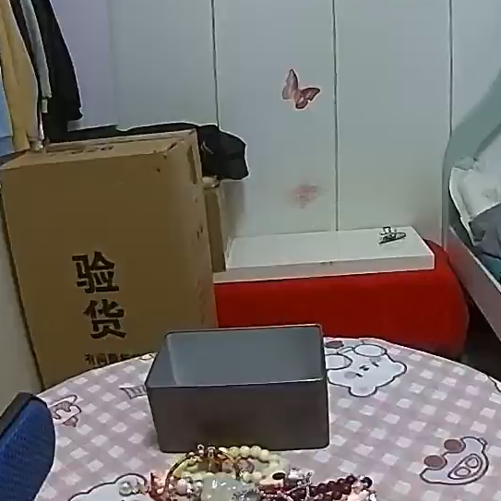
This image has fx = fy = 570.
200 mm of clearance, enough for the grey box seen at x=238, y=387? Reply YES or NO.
YES.

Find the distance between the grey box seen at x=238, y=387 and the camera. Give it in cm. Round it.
43 cm.

